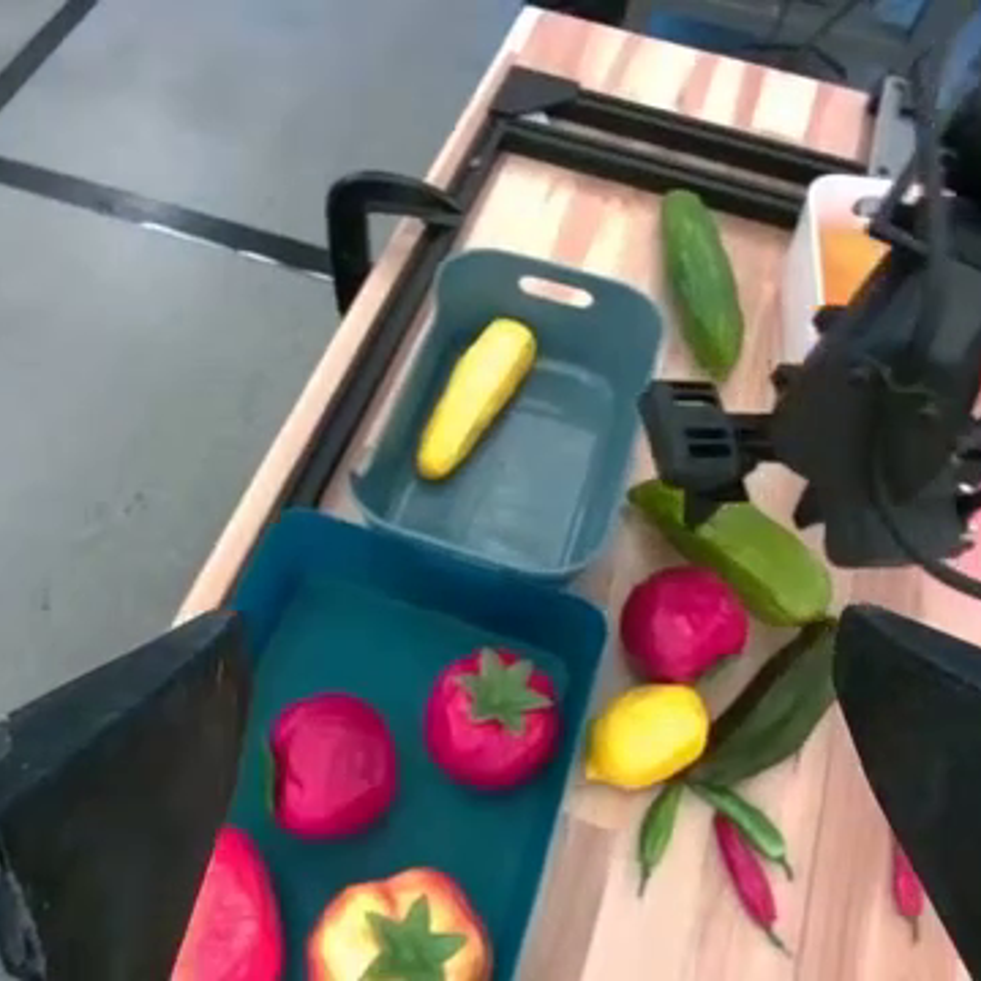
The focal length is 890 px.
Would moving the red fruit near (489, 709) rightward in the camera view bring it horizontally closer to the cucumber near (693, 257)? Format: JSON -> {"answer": "yes"}
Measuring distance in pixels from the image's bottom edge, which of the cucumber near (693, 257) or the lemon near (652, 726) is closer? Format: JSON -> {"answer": "the lemon"}
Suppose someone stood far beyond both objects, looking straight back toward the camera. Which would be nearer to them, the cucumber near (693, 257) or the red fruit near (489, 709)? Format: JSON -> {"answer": "the cucumber"}
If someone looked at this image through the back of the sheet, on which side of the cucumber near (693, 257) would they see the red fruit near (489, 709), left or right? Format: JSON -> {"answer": "right"}
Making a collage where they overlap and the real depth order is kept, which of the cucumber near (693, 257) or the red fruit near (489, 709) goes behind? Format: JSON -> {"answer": "the cucumber"}
